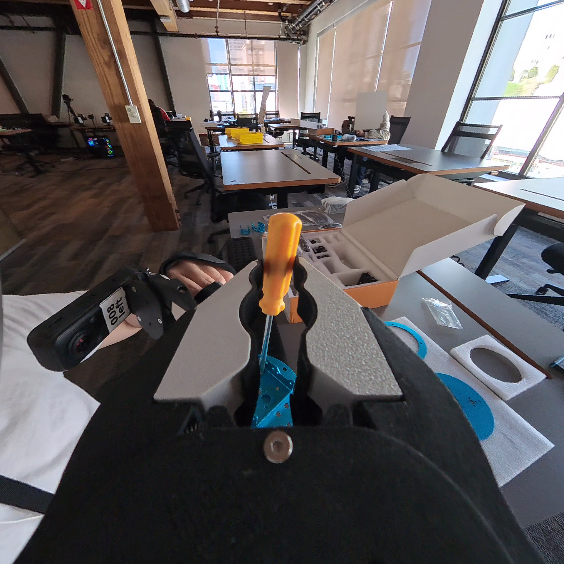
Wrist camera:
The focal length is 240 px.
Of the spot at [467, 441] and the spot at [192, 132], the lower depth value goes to the spot at [467, 441].
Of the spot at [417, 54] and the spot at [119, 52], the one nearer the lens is the spot at [119, 52].
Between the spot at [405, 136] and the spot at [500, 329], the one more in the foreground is the spot at [500, 329].
